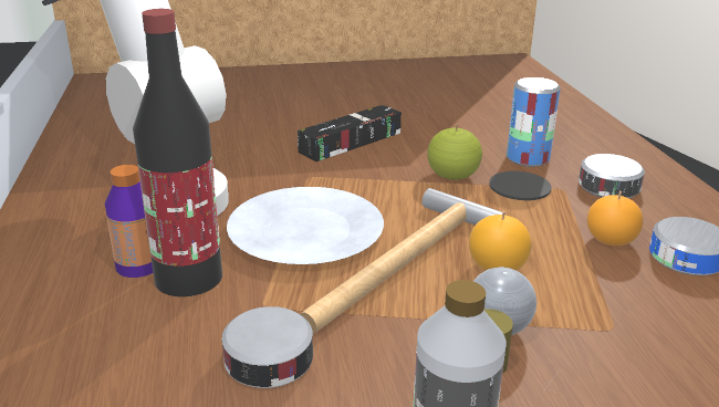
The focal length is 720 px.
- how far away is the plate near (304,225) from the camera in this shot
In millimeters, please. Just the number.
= 917
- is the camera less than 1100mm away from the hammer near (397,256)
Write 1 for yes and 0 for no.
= 1
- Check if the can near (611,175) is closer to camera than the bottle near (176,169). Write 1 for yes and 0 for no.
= 0
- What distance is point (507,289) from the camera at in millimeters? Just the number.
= 694
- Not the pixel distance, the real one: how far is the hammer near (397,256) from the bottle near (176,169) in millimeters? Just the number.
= 266
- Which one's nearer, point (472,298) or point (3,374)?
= point (472,298)
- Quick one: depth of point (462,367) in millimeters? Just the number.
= 537
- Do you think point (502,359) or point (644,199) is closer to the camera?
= point (502,359)
